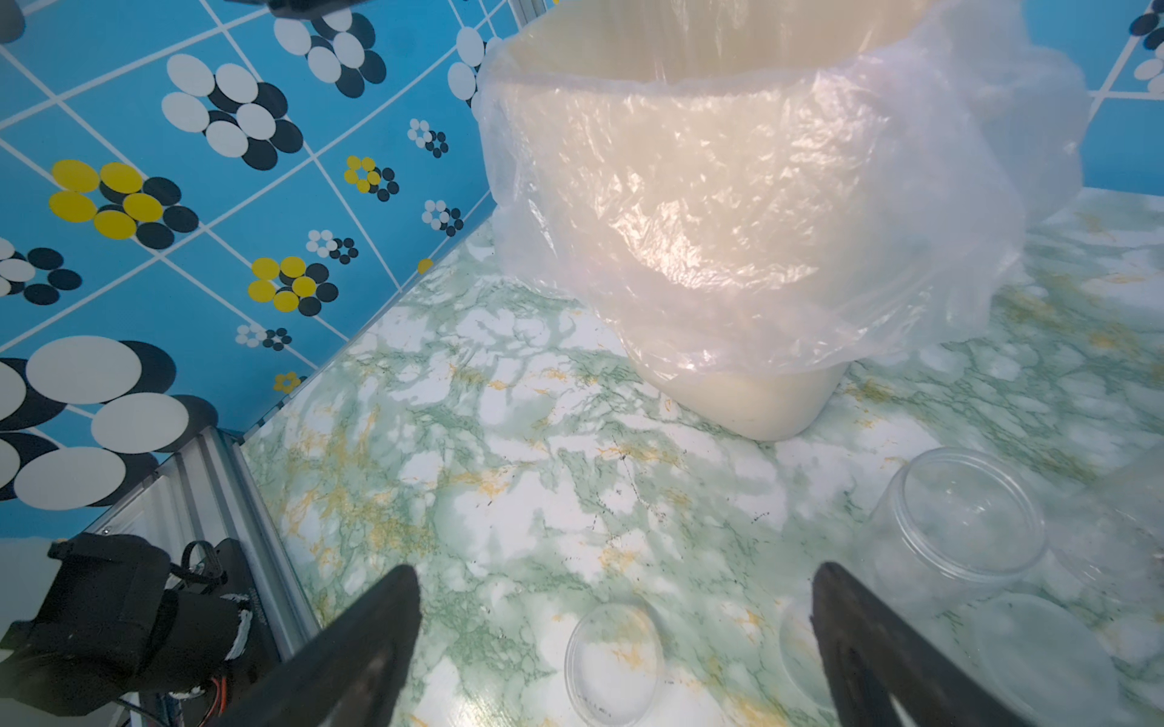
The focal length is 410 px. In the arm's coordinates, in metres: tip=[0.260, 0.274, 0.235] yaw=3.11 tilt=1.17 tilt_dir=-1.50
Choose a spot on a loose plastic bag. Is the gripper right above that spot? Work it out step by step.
Loose plastic bag: pixel (944, 220)
Going straight down, the gripper lands at: (691, 673)
Offset right in the picture: about 0.108 m
Offset up in the picture: about 0.088 m
Picture right, in the arm's axes = (cos(yaw), sin(yaw)) = (cos(3.11), sin(3.11)) = (-1.000, 0.032)
Picture up, in the arm's axes = (-sin(yaw), cos(yaw)) = (-0.032, -1.000)
Move = offset right * picture right + offset up * picture up = 0.108 * (-1.000, 0.032) + 0.088 * (-0.032, -1.000) = (-0.111, -0.085) m
Goal = tip + move = (0.260, 0.274) + (-0.111, -0.085) = (0.149, 0.189) m
Length of the move = sqrt((-0.111)^2 + (-0.085)^2) = 0.140 m
Lined up (within 0.02 m)? 0.140 >= 0.02, so no
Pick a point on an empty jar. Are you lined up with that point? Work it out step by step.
Empty jar: pixel (963, 523)
Going straight down, the gripper lands at: (691, 673)
Offset right in the picture: about 0.135 m
Offset up in the picture: about 0.042 m
Picture right, in the arm's axes = (cos(yaw), sin(yaw)) = (cos(3.11), sin(3.11)) = (-1.000, 0.032)
Picture up, in the arm's axes = (-sin(yaw), cos(yaw)) = (-0.032, -1.000)
Move = offset right * picture right + offset up * picture up = 0.135 * (-1.000, 0.032) + 0.042 * (-0.032, -1.000) = (-0.136, -0.038) m
Goal = tip + move = (0.260, 0.274) + (-0.136, -0.038) = (0.124, 0.236) m
Length of the move = sqrt((-0.136)^2 + (-0.038)^2) = 0.141 m
Lined up (within 0.02 m)? 0.141 >= 0.02, so no
